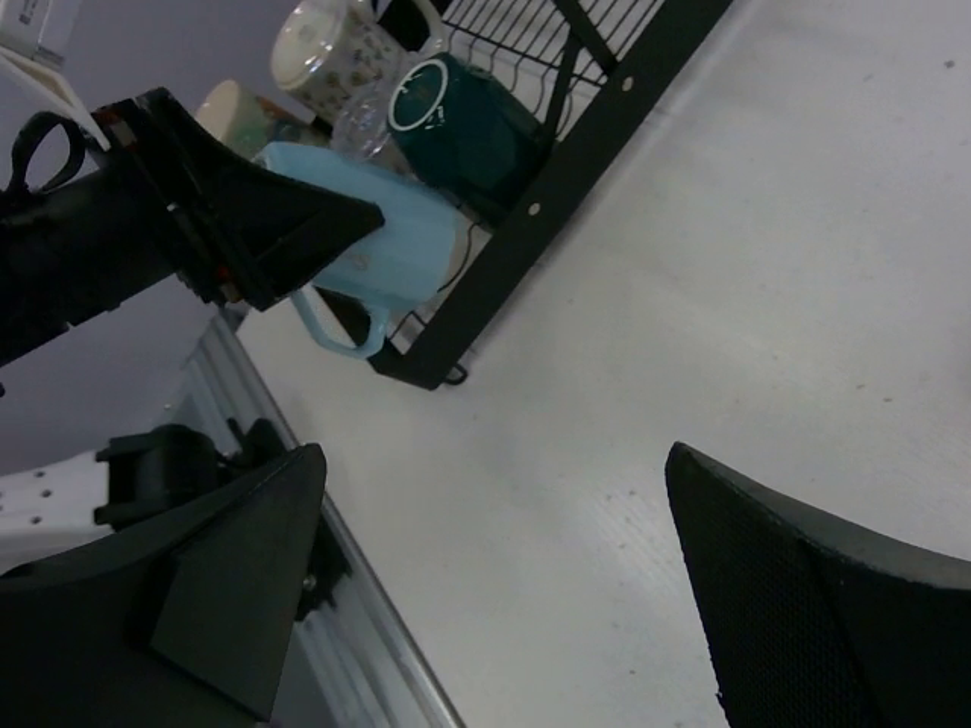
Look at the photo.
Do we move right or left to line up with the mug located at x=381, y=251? left
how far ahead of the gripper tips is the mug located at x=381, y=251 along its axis 186 millimetres
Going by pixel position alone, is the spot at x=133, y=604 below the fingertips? yes
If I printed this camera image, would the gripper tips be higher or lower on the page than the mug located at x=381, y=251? lower
